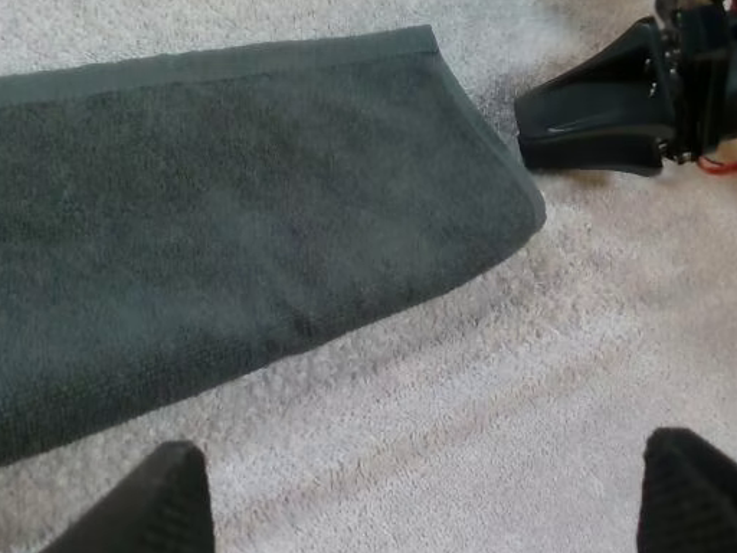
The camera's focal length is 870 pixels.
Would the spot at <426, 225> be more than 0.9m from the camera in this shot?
no
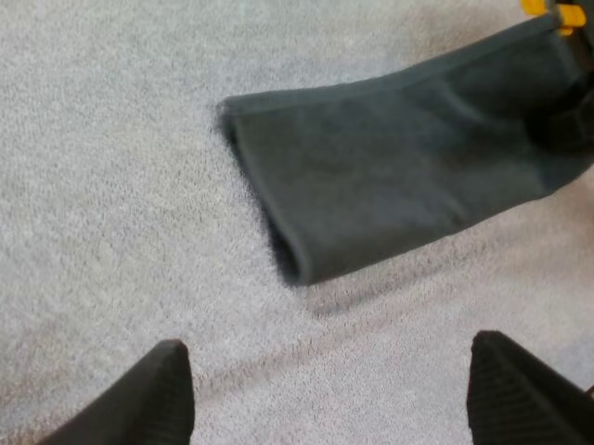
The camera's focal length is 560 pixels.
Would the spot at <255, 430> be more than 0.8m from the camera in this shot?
no
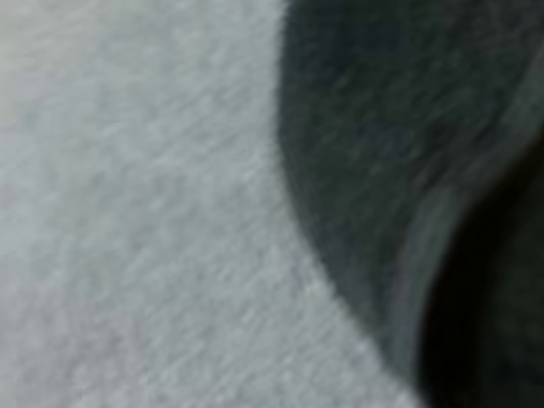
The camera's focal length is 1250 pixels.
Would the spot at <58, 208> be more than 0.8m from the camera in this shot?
no
